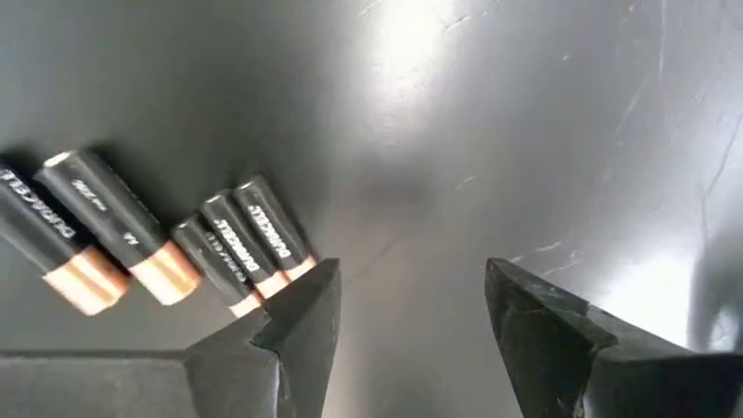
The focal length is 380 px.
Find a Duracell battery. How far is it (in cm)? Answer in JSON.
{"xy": [76, 174], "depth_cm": 9.9}
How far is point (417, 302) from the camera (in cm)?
15.3
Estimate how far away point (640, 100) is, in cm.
14.3
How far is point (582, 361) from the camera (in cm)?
6.4
